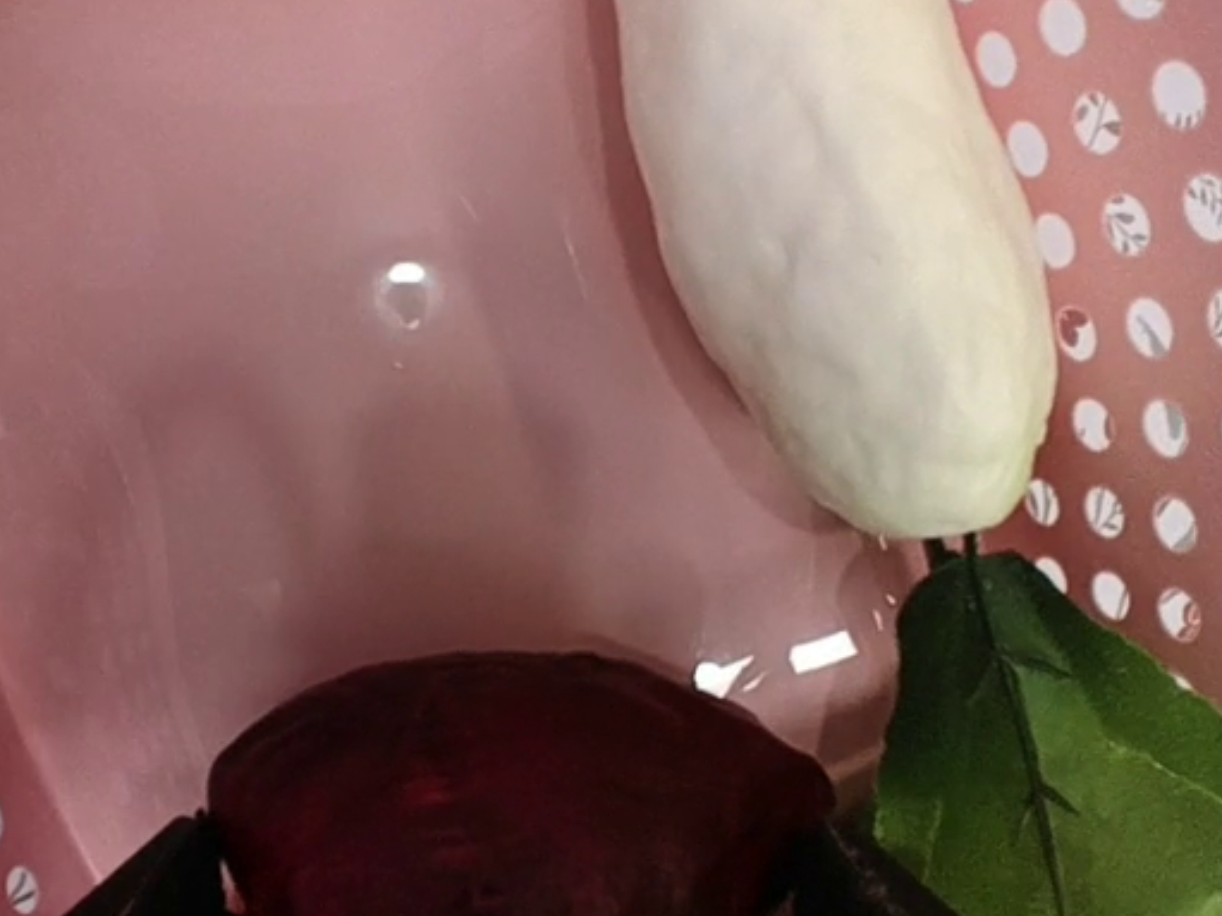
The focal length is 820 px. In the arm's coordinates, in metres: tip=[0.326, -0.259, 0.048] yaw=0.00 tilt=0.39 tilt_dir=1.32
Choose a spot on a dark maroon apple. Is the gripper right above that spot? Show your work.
Dark maroon apple: at (500, 845)
Going straight down, the gripper lands at: (509, 866)
Offset right in the picture ~ -0.003 m
Offset up in the picture ~ 0.011 m
Picture right, in the arm's axes = (cos(yaw), sin(yaw)) = (cos(0.00), sin(0.00)) = (1.000, 0.000)
Picture up, in the arm's axes = (-sin(yaw), cos(yaw)) = (0.000, 1.000)
Move = offset right * picture right + offset up * picture up = -0.003 * (1.000, 0.000) + 0.011 * (0.000, 1.000) = (-0.003, 0.011) m
New position = tip + move = (0.326, -0.259) + (-0.003, 0.011) = (0.323, -0.248) m
Length of the move = sqrt((-0.003)**2 + 0.011**2) = 0.011 m
Lined up (within 0.02 m)? 0.011 < 0.02, so yes
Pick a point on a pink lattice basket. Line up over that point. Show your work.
Pink lattice basket: at (223, 350)
Going straight down, the gripper lands at: (509, 866)
Offset right in the picture ~ -0.043 m
Offset up in the picture ~ 0.066 m
Picture right, in the arm's axes = (cos(yaw), sin(yaw)) = (cos(0.00), sin(0.00)) = (1.000, 0.000)
Picture up, in the arm's axes = (-sin(yaw), cos(yaw)) = (0.000, 1.000)
Move = offset right * picture right + offset up * picture up = -0.043 * (1.000, 0.000) + 0.066 * (0.000, 1.000) = (-0.043, 0.066) m
New position = tip + move = (0.326, -0.259) + (-0.043, 0.066) = (0.283, -0.193) m
Length of the move = sqrt((-0.043)**2 + 0.066**2) = 0.079 m
Lined up before the move (within 0.02 m)? 0.079 >= 0.02, so no
